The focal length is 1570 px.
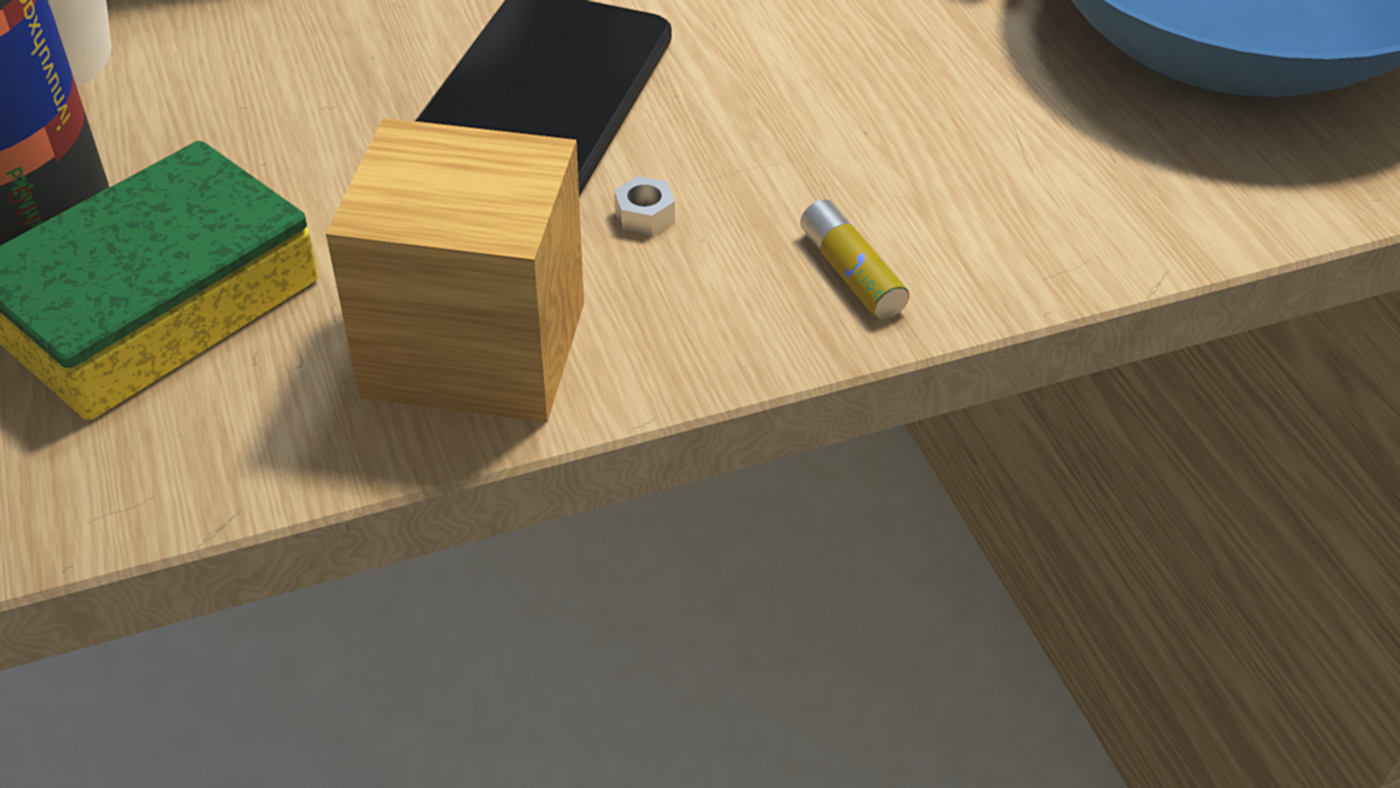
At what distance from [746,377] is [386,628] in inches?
36.41

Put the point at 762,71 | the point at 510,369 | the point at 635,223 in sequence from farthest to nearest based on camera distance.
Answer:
the point at 762,71 → the point at 635,223 → the point at 510,369

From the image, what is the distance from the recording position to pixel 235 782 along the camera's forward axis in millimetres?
1257

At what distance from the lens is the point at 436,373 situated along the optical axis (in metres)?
0.483

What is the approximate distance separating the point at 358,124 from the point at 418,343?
0.154 meters

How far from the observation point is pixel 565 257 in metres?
0.486

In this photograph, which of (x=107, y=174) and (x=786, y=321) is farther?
(x=107, y=174)

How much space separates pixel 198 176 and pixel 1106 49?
356 millimetres

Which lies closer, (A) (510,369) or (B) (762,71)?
(A) (510,369)

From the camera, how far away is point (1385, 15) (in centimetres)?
63.0

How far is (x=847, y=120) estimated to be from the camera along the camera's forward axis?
1.970 feet

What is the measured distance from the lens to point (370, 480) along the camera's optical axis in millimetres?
474

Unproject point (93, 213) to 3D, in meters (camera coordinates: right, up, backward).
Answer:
(-0.197, 0.059, -0.510)

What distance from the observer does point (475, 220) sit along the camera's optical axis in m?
0.452

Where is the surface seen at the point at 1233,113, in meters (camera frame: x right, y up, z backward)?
(0.206, 0.108, -0.608)

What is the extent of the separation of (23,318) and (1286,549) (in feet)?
2.521

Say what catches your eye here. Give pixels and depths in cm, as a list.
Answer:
- block (460, 268): 44.9 cm
- nut (644, 206): 56.3 cm

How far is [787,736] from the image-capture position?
1295 millimetres
